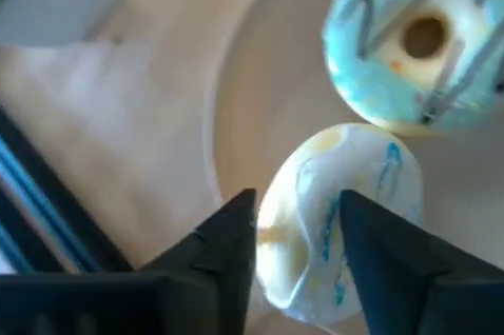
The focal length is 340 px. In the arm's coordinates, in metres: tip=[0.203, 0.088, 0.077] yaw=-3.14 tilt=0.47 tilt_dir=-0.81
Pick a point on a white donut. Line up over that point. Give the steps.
White donut: at (311, 214)
Going straight down, the gripper lands at: (305, 207)
Offset right in the picture ≈ 0.003 m
Offset up in the picture ≈ -0.002 m
Picture right, in the arm's axes = (cos(yaw), sin(yaw)) = (cos(-3.14), sin(-3.14)) = (-1.000, -0.002)
Picture up, in the arm's axes = (-sin(yaw), cos(yaw)) = (0.002, -1.000)
Move = offset right * picture right + offset up * picture up = 0.003 * (-1.000, -0.002) + (-0.002) * (0.002, -1.000) = (-0.003, 0.002) m
Goal = tip + move = (0.203, 0.088) + (-0.003, 0.002) = (0.200, 0.090) m
Length of the move = sqrt((-0.003)^2 + 0.002^2) = 0.004 m
Lined up before the move (within 0.02 m)? 0.004 < 0.02, so yes
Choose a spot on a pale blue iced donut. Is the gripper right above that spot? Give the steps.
Pale blue iced donut: at (434, 40)
Going straight down, the gripper lands at: (305, 207)
Offset right in the picture ≈ 0.043 m
Offset up in the picture ≈ 0.064 m
Picture right, in the arm's axes = (cos(yaw), sin(yaw)) = (cos(-3.14), sin(-3.14)) = (-1.000, -0.002)
Picture up, in the arm's axes = (-sin(yaw), cos(yaw)) = (0.002, -1.000)
Move = offset right * picture right + offset up * picture up = 0.043 * (-1.000, -0.002) + 0.064 * (0.002, -1.000) = (-0.043, -0.064) m
Goal = tip + move = (0.203, 0.088) + (-0.043, -0.064) = (0.160, 0.024) m
Length of the move = sqrt((-0.043)^2 + (-0.064)^2) = 0.077 m
Lined up (within 0.02 m)? 0.077 >= 0.02, so no
